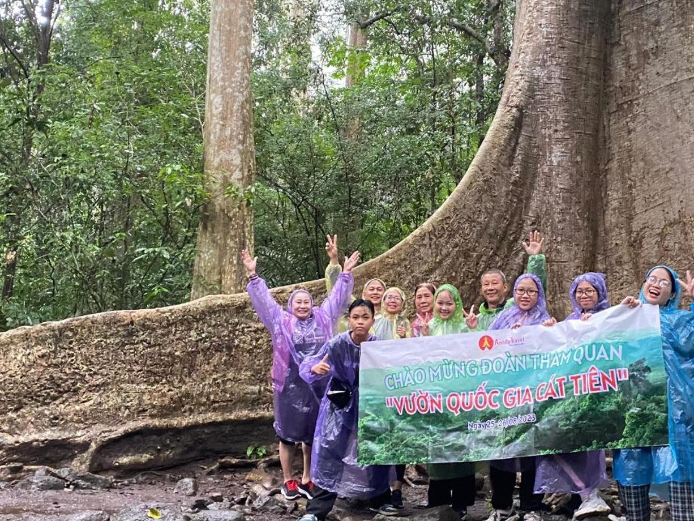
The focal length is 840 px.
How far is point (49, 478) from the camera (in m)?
5.50
